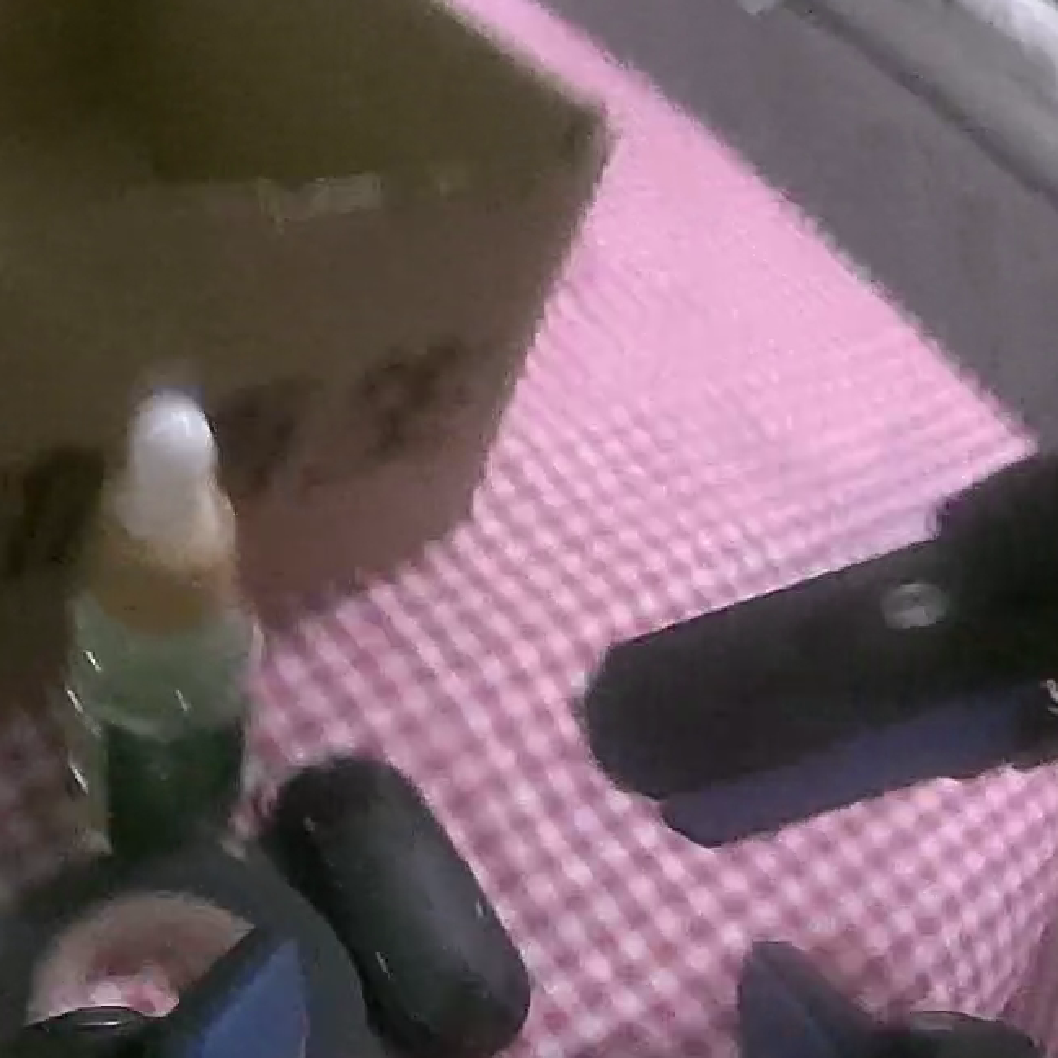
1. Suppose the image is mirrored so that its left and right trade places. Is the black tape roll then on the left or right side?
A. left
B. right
B
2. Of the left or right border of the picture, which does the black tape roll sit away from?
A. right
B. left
A
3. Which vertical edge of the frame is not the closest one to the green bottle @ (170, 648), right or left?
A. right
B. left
A
